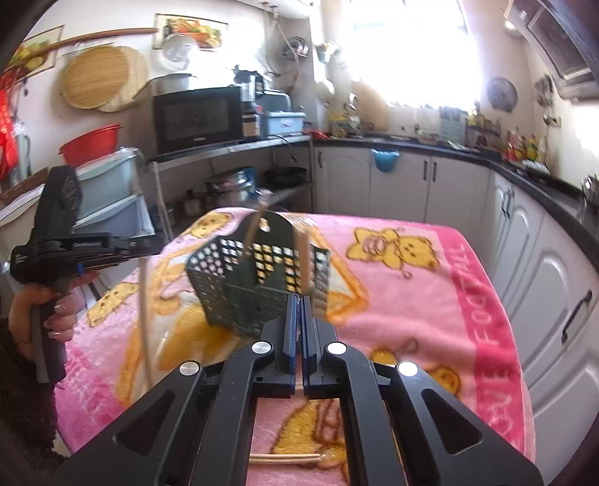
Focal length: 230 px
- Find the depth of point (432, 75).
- 129.4 cm.
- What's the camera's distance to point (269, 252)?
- 30.3 cm.
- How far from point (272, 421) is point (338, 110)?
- 220.6 cm.
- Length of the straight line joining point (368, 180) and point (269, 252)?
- 136.3 cm.
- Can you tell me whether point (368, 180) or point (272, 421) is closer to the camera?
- Point (272, 421).
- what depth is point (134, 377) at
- 22.5 cm.
